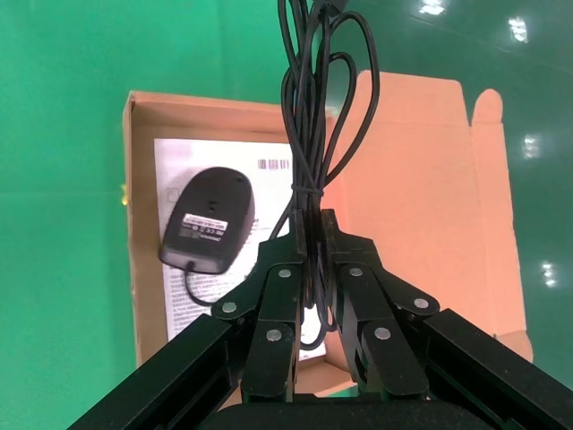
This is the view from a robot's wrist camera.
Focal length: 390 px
[INFO] camera depth of the surface at (6, 78): 284 mm
[INFO] true distance the surface at (387, 84) to the surface at (158, 55): 213 mm
[INFO] lens-to-surface at (541, 180) distance: 584 mm
[INFO] the surface at (158, 55) distance from viewpoint: 344 mm
